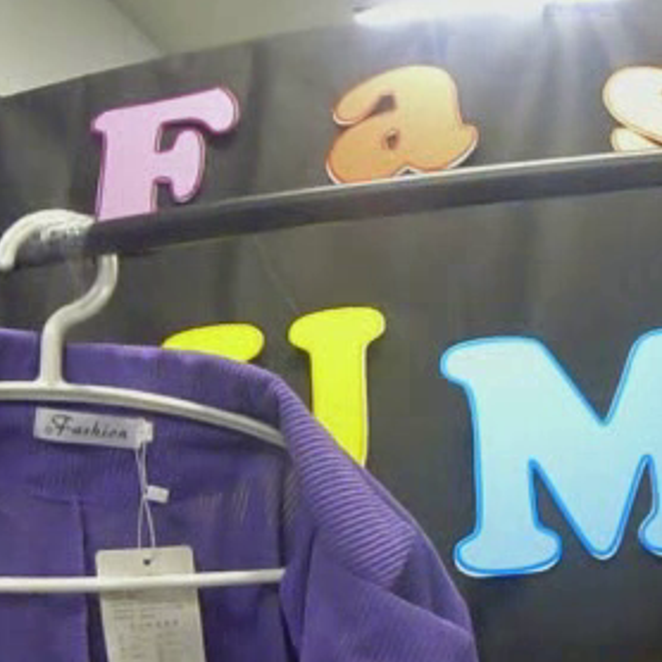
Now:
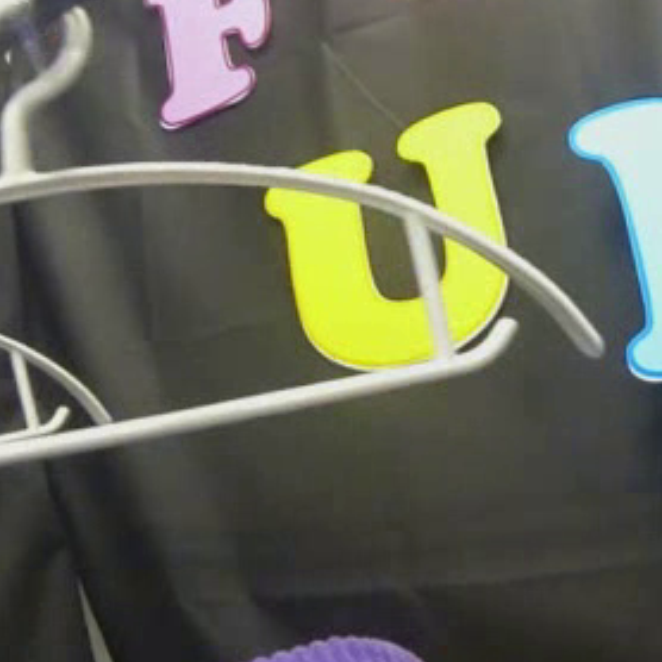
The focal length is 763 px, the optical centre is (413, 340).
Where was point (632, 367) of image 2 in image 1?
[457, 563]
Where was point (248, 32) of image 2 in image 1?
[179, 184]
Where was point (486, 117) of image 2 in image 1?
[372, 323]
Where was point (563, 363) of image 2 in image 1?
hidden
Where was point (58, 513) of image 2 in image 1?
out of view
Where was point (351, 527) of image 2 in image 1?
hidden
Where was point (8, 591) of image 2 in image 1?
out of view
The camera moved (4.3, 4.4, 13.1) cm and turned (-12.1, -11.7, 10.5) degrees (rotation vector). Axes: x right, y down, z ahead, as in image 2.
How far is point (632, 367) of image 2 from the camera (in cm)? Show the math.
Same point in image 1: (457, 563)
Lens distortion: too large to triangulate
Estimated depth ≈ 69.8 cm
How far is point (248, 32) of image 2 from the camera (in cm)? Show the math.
Same point in image 1: (179, 184)
Lens distortion: too large to triangulate
Estimated depth ≈ 101.3 cm
